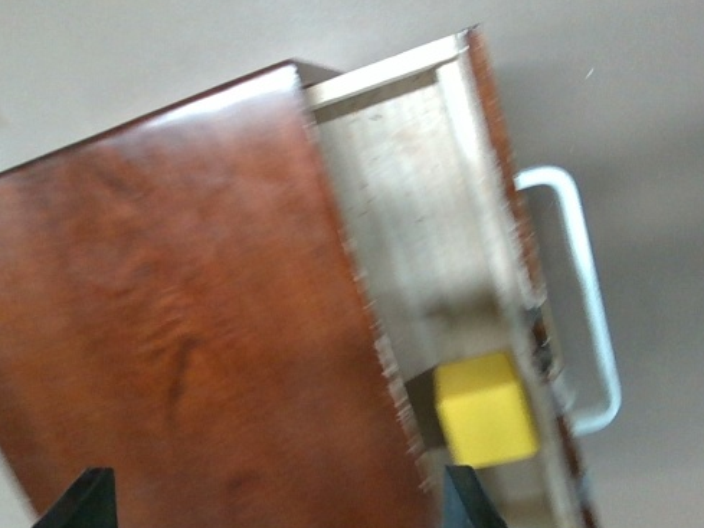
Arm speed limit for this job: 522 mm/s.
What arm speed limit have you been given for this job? 522 mm/s
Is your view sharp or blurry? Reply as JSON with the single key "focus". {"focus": "blurry"}
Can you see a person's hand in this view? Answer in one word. No
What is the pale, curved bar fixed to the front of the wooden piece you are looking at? A handle
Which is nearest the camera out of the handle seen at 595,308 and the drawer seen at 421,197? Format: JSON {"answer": "drawer"}
